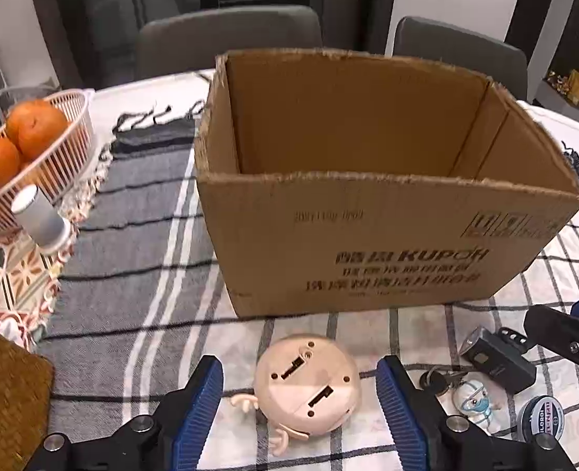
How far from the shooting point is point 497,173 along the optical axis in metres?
0.24

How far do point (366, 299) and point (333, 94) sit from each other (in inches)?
6.55

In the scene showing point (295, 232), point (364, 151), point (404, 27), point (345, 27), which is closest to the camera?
point (295, 232)

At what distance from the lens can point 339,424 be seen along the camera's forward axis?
177 millimetres

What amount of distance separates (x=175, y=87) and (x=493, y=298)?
1.879 feet

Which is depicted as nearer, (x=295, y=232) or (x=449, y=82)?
(x=295, y=232)

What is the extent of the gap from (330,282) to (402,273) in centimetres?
4.8

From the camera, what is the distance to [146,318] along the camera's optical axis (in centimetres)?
24.8

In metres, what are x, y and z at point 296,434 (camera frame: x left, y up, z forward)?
(-0.004, -0.121, 0.171)

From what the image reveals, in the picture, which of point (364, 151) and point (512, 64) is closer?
point (364, 151)

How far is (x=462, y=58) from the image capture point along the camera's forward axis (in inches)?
22.42

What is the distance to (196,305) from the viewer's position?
0.26 m

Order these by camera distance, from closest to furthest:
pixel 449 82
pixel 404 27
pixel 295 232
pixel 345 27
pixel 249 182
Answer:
pixel 249 182, pixel 295 232, pixel 449 82, pixel 404 27, pixel 345 27

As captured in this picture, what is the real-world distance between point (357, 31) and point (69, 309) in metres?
1.65

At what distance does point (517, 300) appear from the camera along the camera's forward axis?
25.7 centimetres

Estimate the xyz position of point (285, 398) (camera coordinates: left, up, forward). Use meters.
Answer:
(0.003, -0.099, 0.179)

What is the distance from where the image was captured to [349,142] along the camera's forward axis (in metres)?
0.29

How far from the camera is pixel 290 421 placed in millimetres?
172

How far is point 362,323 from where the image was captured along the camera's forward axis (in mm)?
248

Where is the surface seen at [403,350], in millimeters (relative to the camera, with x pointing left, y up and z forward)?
(-92, -90, 232)

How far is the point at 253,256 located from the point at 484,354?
19.3 centimetres

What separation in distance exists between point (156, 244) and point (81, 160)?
0.20 meters

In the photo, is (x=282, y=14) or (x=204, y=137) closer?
(x=204, y=137)
